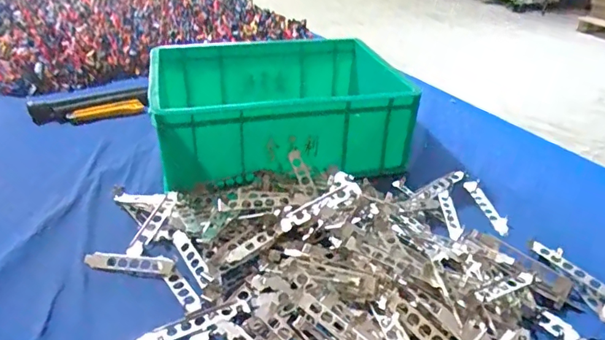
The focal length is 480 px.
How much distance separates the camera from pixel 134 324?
0.519m

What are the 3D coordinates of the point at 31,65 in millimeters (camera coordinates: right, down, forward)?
(-622, -240, 1102)

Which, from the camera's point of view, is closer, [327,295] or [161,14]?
[327,295]

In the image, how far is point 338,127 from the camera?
73.5 centimetres

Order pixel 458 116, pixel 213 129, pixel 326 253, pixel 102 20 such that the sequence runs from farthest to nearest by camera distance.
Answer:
pixel 102 20, pixel 458 116, pixel 213 129, pixel 326 253

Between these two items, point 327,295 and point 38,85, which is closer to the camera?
point 327,295

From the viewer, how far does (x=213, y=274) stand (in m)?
0.570

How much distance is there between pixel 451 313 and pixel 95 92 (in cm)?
89.9

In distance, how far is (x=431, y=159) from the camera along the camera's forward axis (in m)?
0.850

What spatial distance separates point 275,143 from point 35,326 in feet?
1.258

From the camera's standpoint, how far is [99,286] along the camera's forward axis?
57.3 centimetres

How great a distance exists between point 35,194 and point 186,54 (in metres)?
0.350

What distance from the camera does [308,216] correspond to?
0.626 metres

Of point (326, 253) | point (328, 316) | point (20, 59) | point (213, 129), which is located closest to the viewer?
point (328, 316)

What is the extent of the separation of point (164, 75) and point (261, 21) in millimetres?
736

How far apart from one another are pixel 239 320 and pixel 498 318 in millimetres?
278

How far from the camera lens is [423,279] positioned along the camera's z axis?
53.8 cm

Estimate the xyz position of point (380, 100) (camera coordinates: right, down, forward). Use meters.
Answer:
(0.118, -0.106, 0.729)

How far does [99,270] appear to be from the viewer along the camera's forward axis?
1.968 feet

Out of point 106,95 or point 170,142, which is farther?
point 106,95

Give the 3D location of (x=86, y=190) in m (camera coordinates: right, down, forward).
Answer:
(-0.335, 0.032, 0.743)

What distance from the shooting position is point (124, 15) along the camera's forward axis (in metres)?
1.495

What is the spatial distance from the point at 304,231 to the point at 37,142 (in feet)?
1.879
